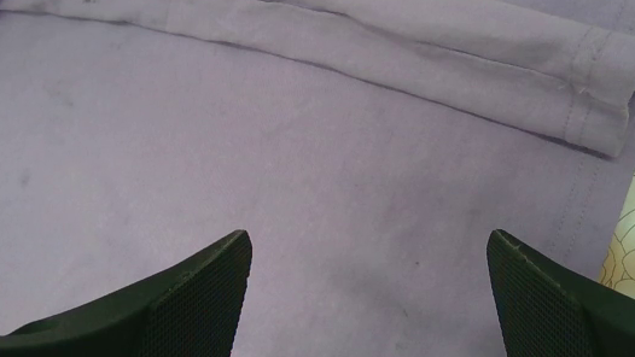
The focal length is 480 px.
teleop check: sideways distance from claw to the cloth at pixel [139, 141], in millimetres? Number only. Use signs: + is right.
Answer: -133
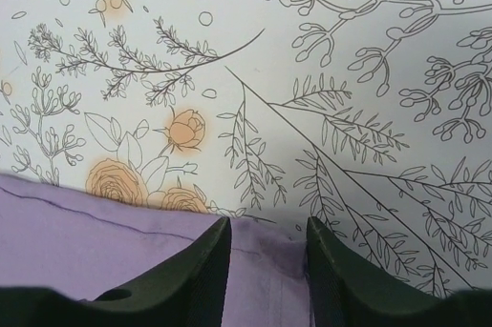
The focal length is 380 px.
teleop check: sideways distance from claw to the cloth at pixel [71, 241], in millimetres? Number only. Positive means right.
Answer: -109
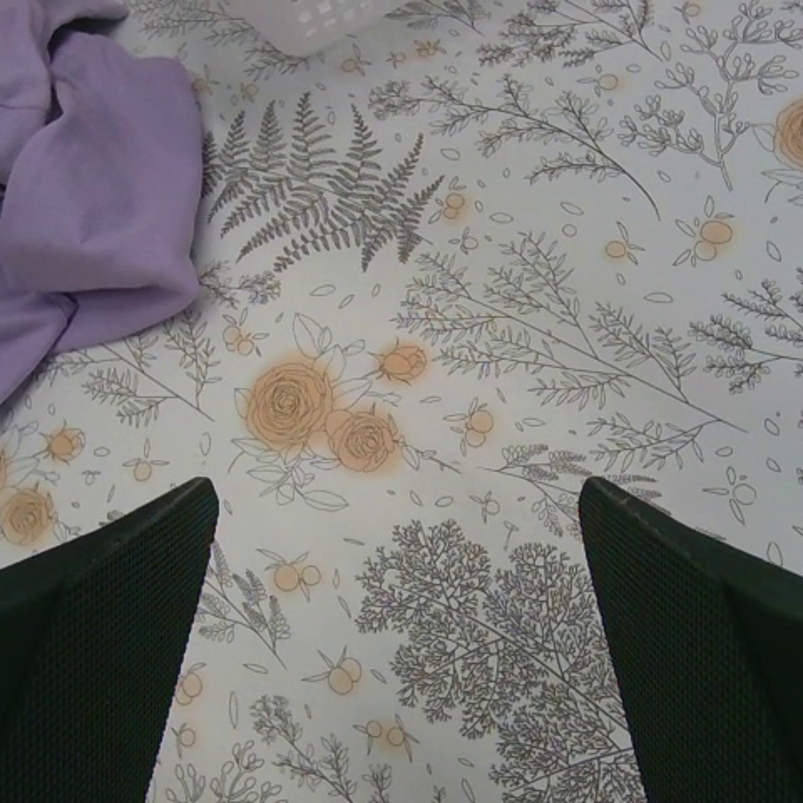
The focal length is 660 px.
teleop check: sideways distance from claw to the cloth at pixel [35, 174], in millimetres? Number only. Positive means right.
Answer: -163
